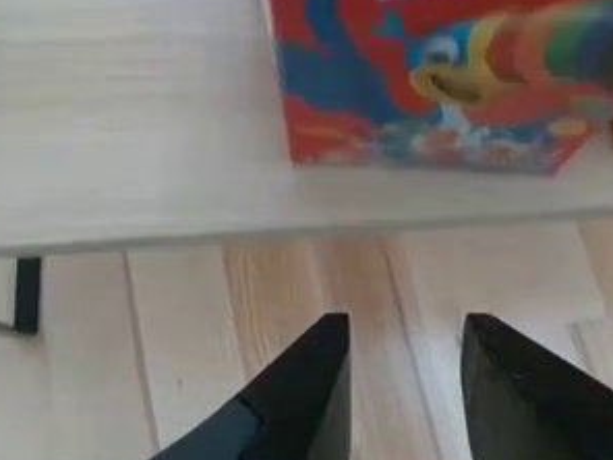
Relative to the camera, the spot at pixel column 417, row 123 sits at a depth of 15 centimeters.
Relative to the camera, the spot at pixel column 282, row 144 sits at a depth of 18 centimeters.
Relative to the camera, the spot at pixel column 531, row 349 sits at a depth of 9 centimeters.
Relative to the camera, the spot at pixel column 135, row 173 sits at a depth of 18 centimeters.
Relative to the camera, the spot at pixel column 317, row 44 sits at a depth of 12 centimeters.
